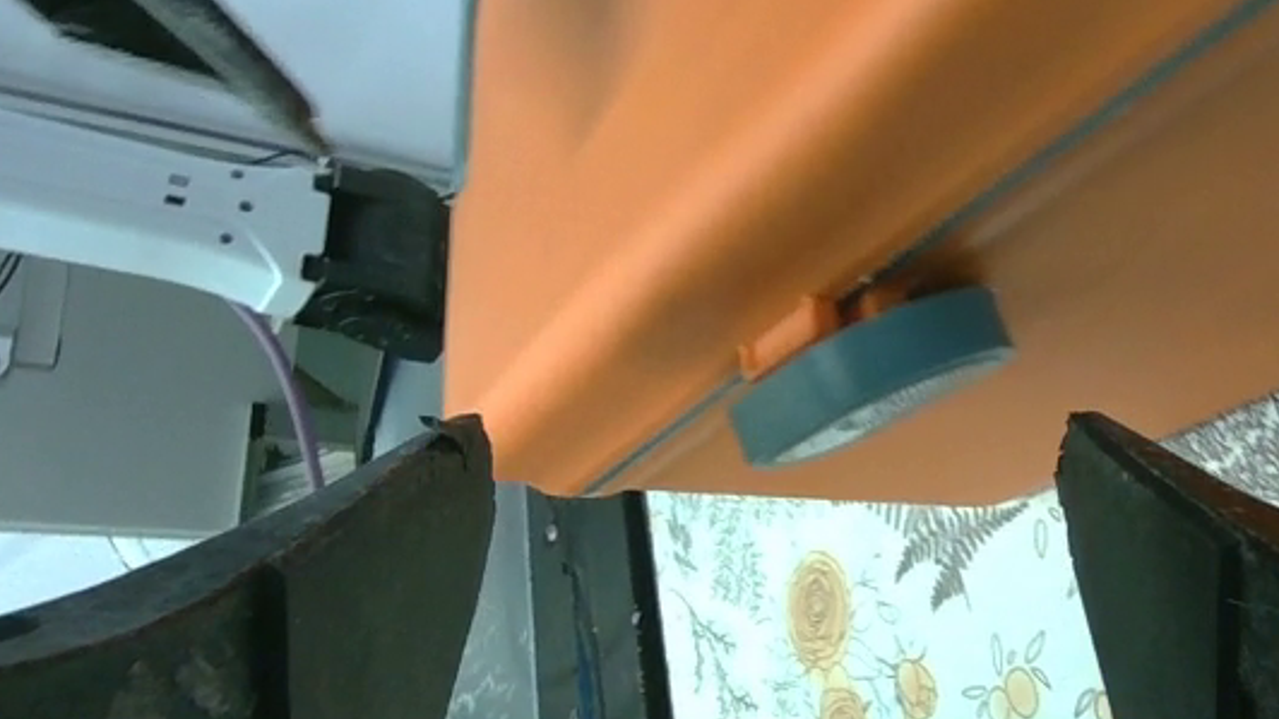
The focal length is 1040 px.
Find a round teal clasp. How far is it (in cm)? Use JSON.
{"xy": [871, 373], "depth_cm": 13.6}
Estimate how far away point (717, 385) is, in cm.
16.4
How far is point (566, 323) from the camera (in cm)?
16.2
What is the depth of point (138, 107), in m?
0.801
